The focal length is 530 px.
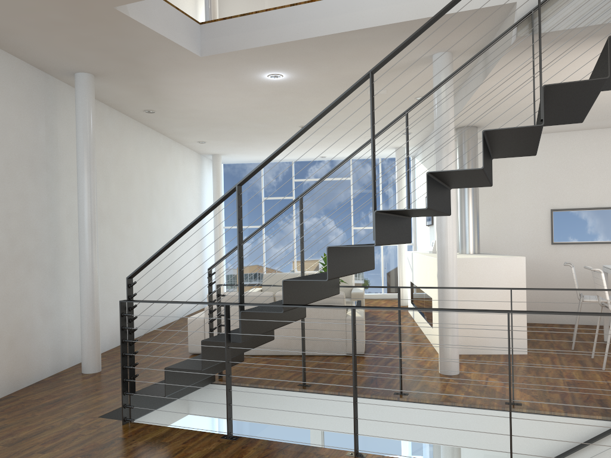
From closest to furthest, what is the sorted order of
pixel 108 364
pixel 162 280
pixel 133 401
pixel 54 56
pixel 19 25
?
pixel 133 401
pixel 19 25
pixel 54 56
pixel 108 364
pixel 162 280

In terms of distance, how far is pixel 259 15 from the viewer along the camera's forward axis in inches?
147

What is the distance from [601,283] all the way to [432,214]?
1889mm

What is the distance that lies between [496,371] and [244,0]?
3341 millimetres

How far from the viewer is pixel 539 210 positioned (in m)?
6.14

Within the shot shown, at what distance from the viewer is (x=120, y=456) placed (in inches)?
101

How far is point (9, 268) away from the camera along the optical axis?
3.72 m

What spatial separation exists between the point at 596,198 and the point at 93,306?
533 cm

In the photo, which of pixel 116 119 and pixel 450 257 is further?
pixel 116 119

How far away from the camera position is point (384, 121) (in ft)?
20.4

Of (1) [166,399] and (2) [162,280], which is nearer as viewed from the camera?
(1) [166,399]

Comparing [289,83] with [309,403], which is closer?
[309,403]

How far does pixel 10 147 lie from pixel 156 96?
1.55 m

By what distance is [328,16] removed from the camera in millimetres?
3543

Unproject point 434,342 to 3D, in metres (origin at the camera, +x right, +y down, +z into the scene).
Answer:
(1.20, 0.93, 4.93)

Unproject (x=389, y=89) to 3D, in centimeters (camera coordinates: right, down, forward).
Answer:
(77, -142, 487)

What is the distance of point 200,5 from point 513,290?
22.0 feet

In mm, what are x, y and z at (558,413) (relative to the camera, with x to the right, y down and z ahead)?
(1463, 989, 3062)

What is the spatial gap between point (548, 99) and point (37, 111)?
360cm

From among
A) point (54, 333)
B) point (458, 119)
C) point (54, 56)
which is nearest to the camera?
point (54, 56)

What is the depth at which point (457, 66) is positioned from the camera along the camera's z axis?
4.27 m

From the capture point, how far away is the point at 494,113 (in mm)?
5051

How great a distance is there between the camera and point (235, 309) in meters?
4.76
